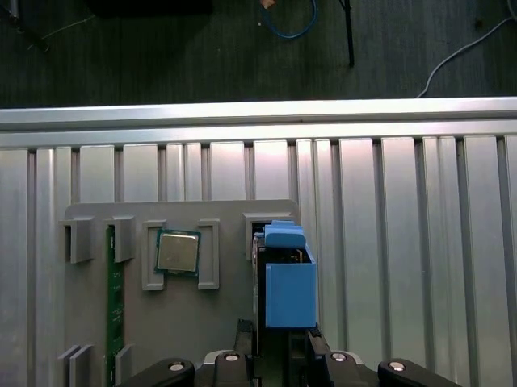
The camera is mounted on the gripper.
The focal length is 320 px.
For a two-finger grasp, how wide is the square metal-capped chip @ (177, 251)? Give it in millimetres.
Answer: about 35 mm
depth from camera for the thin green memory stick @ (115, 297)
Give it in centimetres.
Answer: about 26 cm
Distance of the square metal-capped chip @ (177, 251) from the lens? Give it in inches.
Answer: about 10 in
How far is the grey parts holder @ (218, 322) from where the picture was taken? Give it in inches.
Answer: about 11 in
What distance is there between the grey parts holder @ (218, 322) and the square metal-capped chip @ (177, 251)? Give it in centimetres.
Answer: about 7 cm
